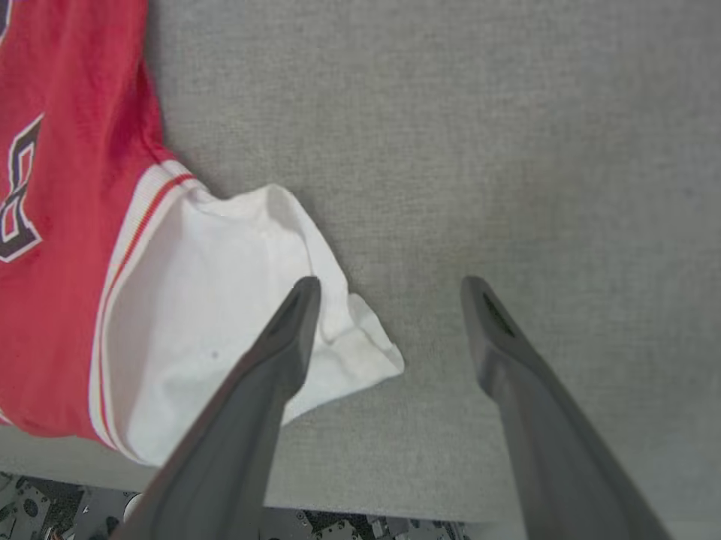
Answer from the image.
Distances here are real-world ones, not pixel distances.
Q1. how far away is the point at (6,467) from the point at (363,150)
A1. 313 mm.

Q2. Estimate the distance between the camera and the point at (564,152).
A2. 139 mm.

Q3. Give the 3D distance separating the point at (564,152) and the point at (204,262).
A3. 153 mm.

